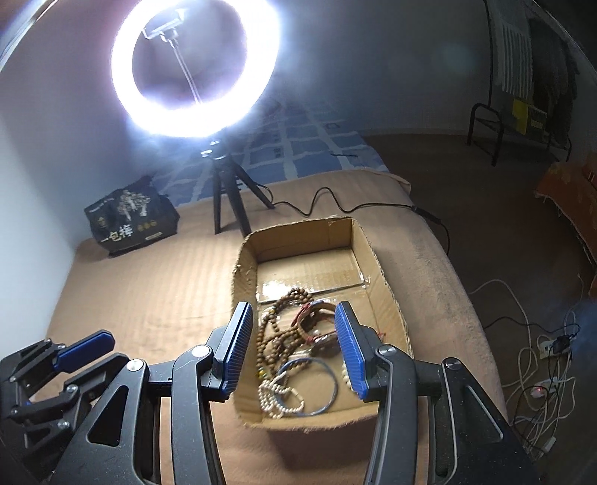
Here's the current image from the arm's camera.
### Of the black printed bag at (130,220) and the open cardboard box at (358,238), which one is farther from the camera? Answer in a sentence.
Between the black printed bag at (130,220) and the open cardboard box at (358,238), the one that lies farther from the camera is the black printed bag.

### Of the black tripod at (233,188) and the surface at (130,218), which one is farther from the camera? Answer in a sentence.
Between the black tripod at (233,188) and the surface at (130,218), the one that lies farther from the camera is the surface at (130,218).

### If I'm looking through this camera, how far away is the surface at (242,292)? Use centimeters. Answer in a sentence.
In camera coordinates, the surface at (242,292) has a depth of 29.3 cm.

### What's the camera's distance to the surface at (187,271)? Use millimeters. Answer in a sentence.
From where the picture was taken, the surface at (187,271) is about 401 mm away.

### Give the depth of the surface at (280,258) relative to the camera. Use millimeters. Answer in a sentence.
The z-distance from the camera to the surface at (280,258) is 371 mm.

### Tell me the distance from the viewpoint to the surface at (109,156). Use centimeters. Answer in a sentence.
The surface at (109,156) has a depth from the camera of 70.0 cm.

